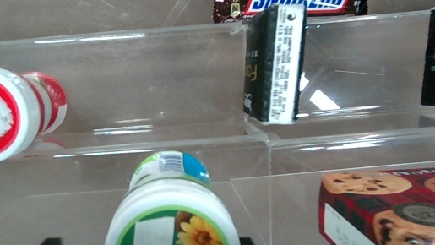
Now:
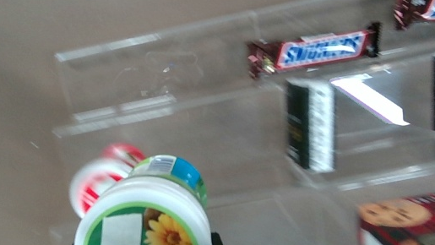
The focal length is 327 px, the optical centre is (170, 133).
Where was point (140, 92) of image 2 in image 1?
[81, 27]
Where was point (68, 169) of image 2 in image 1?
out of view
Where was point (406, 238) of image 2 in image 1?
[380, 208]
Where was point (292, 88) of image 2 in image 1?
[258, 17]
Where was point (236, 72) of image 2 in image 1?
[199, 19]
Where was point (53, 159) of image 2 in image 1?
out of view
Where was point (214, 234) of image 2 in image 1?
on the gripper
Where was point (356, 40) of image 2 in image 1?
out of view
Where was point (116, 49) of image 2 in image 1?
out of view
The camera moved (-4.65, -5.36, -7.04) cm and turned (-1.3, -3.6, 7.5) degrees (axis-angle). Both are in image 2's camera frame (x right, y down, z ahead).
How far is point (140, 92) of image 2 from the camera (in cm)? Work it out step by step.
Same point in image 1: (81, 27)
Lens distortion: small
Corrected for the turn = (81, 27) rotated by (1.3, 3.6, -7.5) degrees = (89, 32)
Disparity in y = 32 − 92 = -60 px
Pixels from centre = 32 − 133 = -101 px
Depth = (focal length × move down − pixels from centre × move ahead) / disparity = (327 × (-5.36) − (-101) × (-7.04)) / (-60) = (-1752.72 − 711.04) / (-60) = -2463.76 / (-60) = 41.1 cm
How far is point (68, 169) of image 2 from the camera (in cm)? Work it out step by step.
Same point in image 1: out of view, so can't triangulate
Estimated depth ≈ 42.6 cm
